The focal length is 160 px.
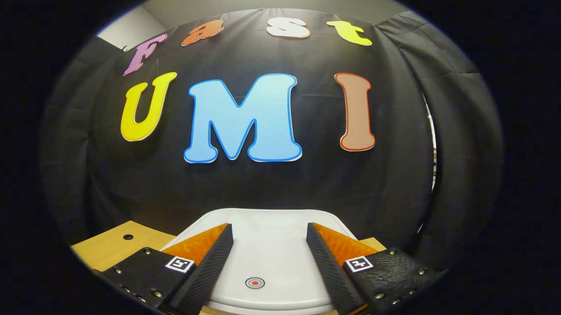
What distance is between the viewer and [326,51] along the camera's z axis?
1.411 feet

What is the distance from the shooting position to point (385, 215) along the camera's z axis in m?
0.485

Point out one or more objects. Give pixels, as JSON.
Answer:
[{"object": "bin lid", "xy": [269, 233]}]

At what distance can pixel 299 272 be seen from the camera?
98 mm

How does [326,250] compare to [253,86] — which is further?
[253,86]

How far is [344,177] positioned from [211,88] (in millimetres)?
526

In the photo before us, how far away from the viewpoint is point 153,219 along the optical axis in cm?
43.0

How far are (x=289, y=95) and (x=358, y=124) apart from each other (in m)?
0.244

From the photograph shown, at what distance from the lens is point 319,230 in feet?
0.421

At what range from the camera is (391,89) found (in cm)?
44.6

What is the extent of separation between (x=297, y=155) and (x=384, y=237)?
1.910 feet

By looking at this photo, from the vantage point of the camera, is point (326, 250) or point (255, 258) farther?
point (255, 258)

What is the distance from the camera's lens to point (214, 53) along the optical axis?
41.0 centimetres

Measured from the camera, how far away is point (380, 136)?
47.0cm

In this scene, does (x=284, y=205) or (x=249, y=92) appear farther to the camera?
(x=284, y=205)

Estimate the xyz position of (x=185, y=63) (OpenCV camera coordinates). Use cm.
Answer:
(-35.1, -41.6, 40.2)

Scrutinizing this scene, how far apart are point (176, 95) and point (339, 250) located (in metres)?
0.590

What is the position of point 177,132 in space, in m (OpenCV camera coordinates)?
(-0.320, -0.091, 0.403)
